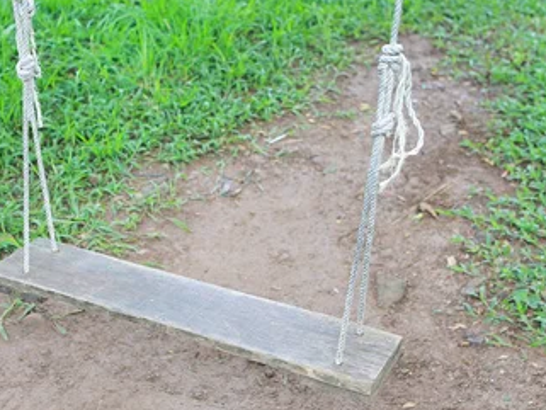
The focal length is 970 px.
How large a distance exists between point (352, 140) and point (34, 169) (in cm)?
136

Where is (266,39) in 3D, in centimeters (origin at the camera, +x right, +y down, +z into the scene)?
(-3, -79, 466)

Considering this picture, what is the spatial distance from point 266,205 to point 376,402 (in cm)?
106

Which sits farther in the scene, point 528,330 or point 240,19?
point 240,19

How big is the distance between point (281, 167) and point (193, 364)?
1.18 m

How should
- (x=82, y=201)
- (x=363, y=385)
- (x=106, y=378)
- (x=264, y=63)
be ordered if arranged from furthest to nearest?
(x=264, y=63) > (x=82, y=201) > (x=106, y=378) > (x=363, y=385)

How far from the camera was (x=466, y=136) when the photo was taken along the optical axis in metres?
4.23

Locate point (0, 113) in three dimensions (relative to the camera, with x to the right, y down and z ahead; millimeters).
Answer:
(-1103, -373, 3851)

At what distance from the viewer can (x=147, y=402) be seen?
9.46 ft

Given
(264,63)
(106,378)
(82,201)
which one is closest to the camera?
(106,378)

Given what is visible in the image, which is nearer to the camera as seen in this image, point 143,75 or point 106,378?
point 106,378

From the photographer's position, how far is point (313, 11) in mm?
4919

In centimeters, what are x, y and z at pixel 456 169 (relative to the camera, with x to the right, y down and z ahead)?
(75, -15, 402)

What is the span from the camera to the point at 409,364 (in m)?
3.12

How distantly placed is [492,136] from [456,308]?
3.73ft

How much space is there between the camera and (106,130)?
3.97m

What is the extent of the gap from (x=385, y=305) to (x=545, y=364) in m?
0.55

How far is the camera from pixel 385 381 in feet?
9.30

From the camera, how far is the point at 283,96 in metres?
4.38

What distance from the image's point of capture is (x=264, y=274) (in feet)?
11.3

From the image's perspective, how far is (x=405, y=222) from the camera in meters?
3.75

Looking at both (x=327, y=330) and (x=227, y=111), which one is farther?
(x=227, y=111)

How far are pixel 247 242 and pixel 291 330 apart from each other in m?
0.96
